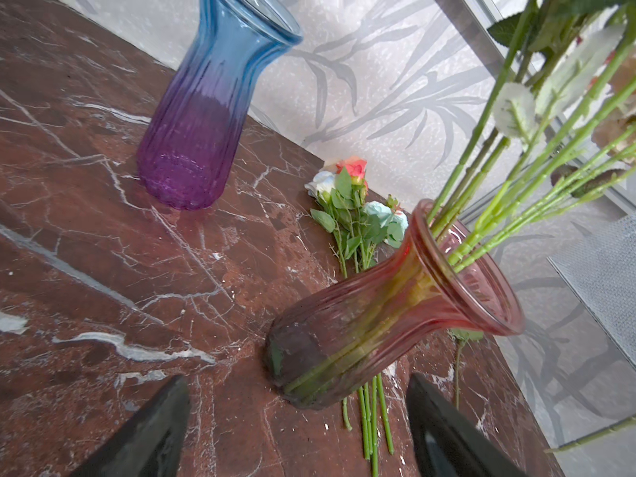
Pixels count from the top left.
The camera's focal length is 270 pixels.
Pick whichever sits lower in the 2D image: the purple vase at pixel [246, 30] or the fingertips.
the fingertips
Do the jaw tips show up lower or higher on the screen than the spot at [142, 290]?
lower
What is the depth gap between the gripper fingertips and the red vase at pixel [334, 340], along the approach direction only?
about 107 millimeters
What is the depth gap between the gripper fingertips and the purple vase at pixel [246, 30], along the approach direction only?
about 193 millimeters
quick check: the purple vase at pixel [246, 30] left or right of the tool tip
left
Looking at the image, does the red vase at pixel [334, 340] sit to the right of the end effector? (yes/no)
yes
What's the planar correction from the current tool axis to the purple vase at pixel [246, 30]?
left by 36 millimeters and up by 129 millimeters
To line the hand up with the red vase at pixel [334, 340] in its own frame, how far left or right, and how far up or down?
right by 34 millimeters and down by 89 millimeters
